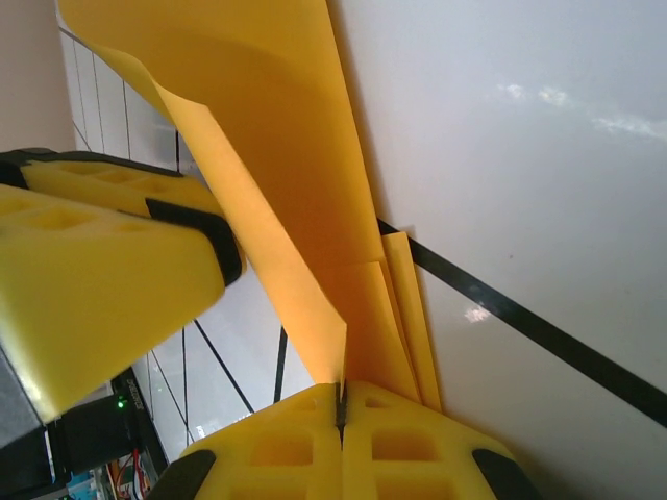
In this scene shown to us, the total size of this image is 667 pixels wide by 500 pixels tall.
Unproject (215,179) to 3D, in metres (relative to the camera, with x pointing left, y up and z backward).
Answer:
(0.024, 0.015, -0.085)

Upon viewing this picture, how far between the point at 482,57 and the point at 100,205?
0.295 ft

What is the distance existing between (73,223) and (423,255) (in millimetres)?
68

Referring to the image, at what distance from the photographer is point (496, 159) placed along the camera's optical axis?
0.06m

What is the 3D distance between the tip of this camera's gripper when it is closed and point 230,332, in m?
0.09

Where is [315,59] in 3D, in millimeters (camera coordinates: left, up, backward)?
(4, 39, -82)

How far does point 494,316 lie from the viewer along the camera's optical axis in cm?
6.5

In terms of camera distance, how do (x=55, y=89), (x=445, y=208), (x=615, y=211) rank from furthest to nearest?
(x=55, y=89), (x=445, y=208), (x=615, y=211)

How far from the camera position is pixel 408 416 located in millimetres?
74

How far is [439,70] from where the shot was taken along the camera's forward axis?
2.58 inches

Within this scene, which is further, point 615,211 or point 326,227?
point 326,227

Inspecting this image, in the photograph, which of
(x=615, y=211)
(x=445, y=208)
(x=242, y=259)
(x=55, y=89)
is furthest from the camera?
(x=55, y=89)

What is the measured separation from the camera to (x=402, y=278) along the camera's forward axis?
7.9 centimetres

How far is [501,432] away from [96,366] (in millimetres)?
73

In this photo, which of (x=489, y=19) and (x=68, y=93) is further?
(x=68, y=93)

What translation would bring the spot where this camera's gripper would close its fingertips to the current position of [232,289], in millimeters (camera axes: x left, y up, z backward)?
(40, 21, -63)

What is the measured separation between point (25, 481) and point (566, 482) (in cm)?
42.9

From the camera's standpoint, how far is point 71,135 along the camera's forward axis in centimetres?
52.6

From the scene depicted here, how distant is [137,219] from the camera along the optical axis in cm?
8.3

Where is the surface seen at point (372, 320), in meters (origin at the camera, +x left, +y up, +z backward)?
(-0.008, -0.013, -0.084)

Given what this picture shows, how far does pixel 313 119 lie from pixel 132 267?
0.04 metres

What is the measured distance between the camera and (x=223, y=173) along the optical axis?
0.268ft

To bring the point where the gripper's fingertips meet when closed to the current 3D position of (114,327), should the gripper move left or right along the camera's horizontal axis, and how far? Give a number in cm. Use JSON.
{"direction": "left", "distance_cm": 4.3}

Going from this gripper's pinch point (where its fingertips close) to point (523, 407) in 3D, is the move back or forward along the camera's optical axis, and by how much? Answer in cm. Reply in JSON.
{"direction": "back", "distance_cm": 2.9}

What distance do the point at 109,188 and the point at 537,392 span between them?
0.333 feet

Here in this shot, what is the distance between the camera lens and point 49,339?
0.07 meters

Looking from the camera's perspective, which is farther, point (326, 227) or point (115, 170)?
point (115, 170)
